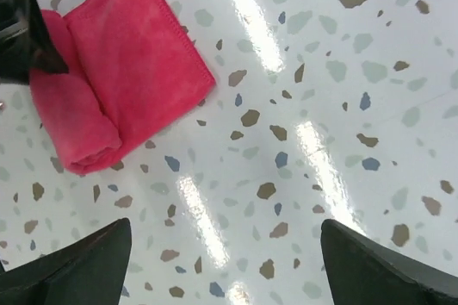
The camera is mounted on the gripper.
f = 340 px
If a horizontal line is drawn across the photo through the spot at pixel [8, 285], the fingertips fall above it.
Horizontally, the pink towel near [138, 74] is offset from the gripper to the left.
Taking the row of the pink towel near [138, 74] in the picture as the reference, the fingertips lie below it.
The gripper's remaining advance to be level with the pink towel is 0.21 meters.
